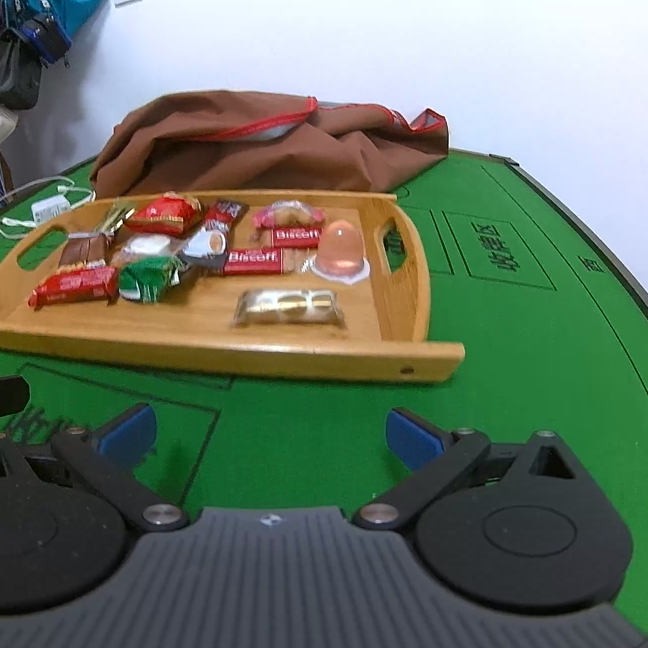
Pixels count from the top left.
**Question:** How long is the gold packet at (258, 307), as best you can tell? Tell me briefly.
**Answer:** That's around 2.5 inches.

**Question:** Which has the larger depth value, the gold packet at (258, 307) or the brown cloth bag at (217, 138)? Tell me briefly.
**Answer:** The brown cloth bag.

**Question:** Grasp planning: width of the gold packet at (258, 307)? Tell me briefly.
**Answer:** That'd be about 0.8 inches.

